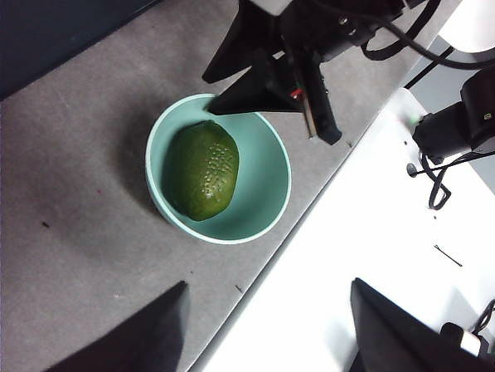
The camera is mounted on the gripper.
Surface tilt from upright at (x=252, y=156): 26 deg
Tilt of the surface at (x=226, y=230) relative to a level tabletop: 65 deg
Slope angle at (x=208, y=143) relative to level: 19 deg
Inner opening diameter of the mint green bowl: 11.3 centimeters
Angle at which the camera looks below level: 59 deg
